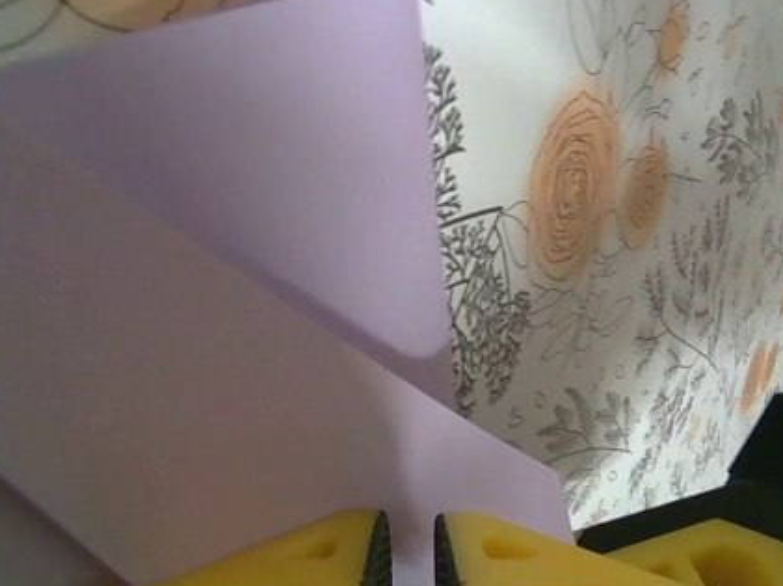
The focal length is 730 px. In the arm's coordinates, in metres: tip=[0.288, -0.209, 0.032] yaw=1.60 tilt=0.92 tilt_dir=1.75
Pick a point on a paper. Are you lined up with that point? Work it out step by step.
Paper: pixel (132, 315)
Spot straight below the gripper: (375, 524)
Offset right in the image ~ -0.026 m
Offset up in the image ~ 0.038 m
Image right, in the arm's axes = (cos(yaw), sin(yaw)) = (cos(1.60), sin(1.60)) = (-0.029, 1.000)
Image up, in the arm's axes = (-sin(yaw), cos(yaw)) = (-1.000, -0.029)
Move = offset right * image right + offset up * image up = -0.026 * (-0.029, 1.000) + 0.038 * (-1.000, -0.029) = (-0.037, -0.027) m
New position = tip + move = (0.288, -0.209) + (-0.037, -0.027) = (0.251, -0.236) m
Length of the move = sqrt((-0.037)**2 + (-0.027)**2) = 0.046 m
Lined up (within 0.02 m)? 0.046 >= 0.02, so no
